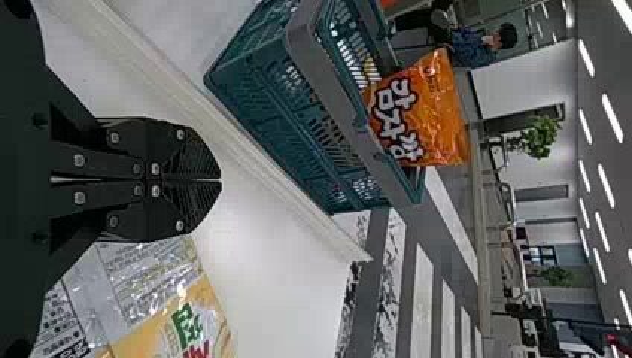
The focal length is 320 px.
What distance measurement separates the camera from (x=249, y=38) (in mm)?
402

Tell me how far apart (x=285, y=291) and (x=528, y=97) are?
10.50 meters

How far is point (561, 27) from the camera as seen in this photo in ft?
24.90

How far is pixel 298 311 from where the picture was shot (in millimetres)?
452

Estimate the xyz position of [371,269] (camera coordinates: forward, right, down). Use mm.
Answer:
(2338, 367, 662)

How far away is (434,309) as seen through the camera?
338.6 centimetres

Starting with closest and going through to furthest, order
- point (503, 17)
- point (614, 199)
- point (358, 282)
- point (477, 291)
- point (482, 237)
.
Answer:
point (358, 282)
point (477, 291)
point (482, 237)
point (614, 199)
point (503, 17)

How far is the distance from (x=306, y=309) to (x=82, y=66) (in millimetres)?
391

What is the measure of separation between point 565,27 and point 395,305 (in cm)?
848.5

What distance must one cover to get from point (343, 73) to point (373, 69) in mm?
237

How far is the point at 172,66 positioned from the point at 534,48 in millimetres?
9921

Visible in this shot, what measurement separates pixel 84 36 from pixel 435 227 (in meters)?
4.04

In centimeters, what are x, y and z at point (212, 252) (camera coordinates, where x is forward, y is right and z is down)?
(34.9, -11.7, 8.1)

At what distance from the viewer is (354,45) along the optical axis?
1.638 feet

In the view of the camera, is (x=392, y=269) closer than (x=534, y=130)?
Yes

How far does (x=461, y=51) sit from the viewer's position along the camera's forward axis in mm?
3472

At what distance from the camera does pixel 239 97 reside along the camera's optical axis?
15.24 inches

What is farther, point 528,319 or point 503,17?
point 503,17

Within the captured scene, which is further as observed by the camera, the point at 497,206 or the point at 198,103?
the point at 497,206

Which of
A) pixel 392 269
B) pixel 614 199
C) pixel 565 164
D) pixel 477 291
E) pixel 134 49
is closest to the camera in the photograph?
pixel 134 49

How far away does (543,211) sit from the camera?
10719mm

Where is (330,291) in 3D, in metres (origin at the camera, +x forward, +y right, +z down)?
(0.524, 0.015, 0.185)

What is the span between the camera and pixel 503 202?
8357mm
